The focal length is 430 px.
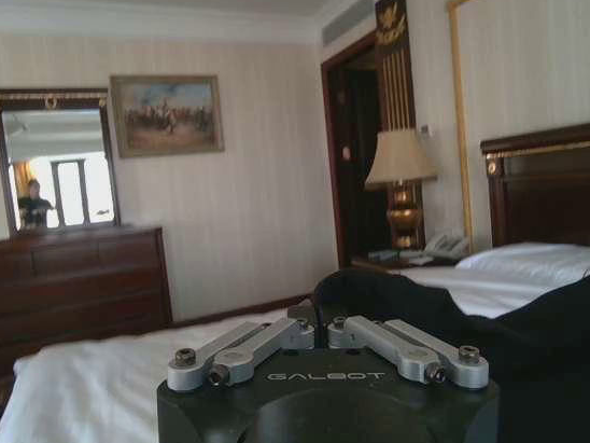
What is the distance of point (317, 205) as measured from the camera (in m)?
3.798

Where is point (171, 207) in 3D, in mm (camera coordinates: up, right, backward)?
(109, -953, -3273)

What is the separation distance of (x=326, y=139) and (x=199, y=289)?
5.553 feet

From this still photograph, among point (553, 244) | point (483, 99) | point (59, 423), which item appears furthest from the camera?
point (483, 99)

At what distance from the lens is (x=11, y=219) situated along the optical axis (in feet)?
9.137

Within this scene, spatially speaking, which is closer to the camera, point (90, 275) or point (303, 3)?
point (90, 275)

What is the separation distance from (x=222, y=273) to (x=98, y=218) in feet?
3.375

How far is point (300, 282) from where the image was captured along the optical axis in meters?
3.756

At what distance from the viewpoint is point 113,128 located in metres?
3.068

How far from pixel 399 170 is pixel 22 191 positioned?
2466 millimetres

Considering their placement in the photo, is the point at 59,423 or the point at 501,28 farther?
the point at 501,28

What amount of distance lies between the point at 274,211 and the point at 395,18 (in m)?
1.739

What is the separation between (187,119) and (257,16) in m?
1.068

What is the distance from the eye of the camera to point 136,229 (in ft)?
8.985

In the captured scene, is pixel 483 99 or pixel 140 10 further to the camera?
pixel 140 10

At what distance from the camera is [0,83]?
9.092ft

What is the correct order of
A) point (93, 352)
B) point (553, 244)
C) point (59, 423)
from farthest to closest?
point (553, 244), point (93, 352), point (59, 423)

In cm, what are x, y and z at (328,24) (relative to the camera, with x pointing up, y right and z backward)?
(165.2, 28.4, -352.2)

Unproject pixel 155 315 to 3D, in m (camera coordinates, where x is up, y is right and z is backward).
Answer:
(-0.614, -0.913, -2.775)

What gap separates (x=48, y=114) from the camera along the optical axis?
2848 mm

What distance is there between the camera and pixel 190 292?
10.993 ft

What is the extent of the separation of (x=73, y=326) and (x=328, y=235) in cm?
216.1

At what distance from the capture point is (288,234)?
3690 millimetres
